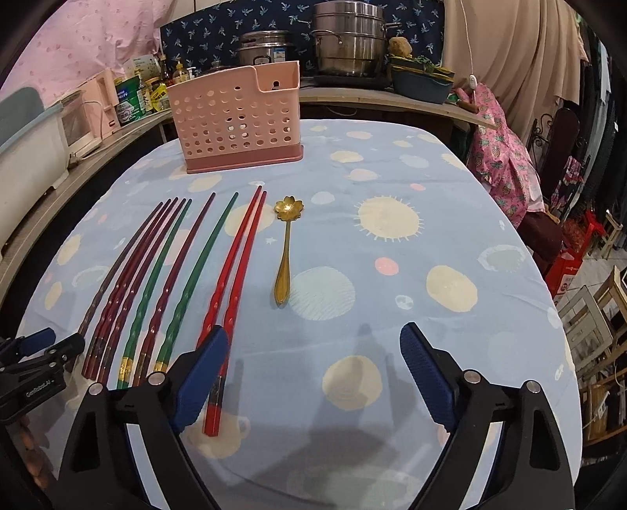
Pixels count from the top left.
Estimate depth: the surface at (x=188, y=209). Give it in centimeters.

25.9

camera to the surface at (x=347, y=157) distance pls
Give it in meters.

0.326

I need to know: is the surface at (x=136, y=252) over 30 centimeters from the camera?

nope

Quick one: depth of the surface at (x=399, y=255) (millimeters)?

197

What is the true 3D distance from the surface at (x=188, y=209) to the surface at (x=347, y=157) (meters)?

0.228

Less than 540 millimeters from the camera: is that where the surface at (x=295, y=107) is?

yep

